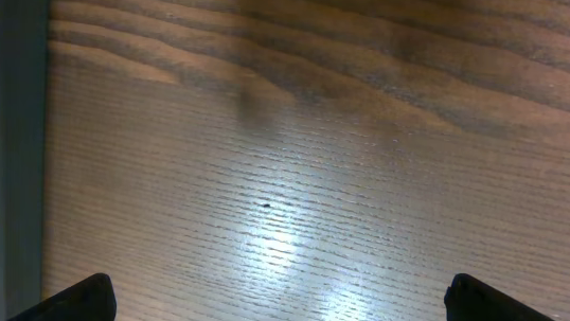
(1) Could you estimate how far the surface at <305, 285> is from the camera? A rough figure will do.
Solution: 19 cm
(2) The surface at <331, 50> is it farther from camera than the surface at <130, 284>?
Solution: no
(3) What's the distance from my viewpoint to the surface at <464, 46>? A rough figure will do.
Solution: 16 cm
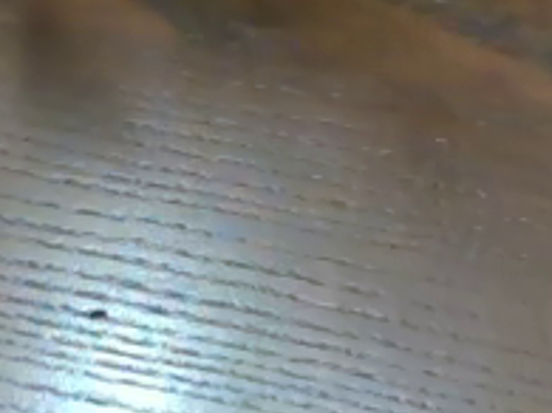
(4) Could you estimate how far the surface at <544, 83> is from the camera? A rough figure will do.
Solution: 17 cm
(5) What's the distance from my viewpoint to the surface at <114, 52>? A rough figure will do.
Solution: 17 cm
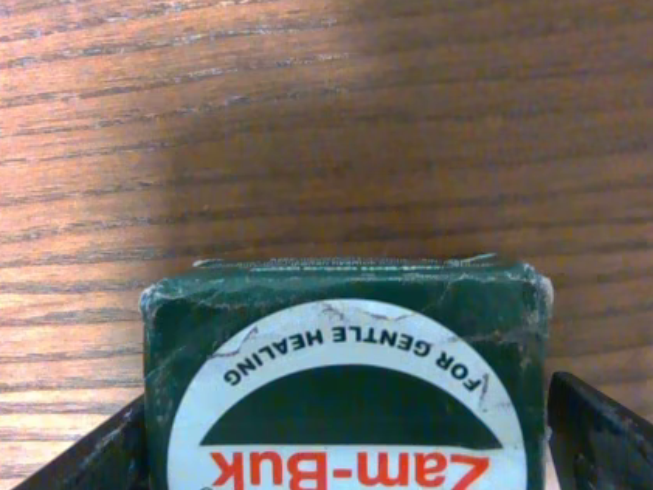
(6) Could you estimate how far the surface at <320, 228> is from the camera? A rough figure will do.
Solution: 10 cm
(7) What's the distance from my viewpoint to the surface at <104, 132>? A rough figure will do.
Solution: 10 cm
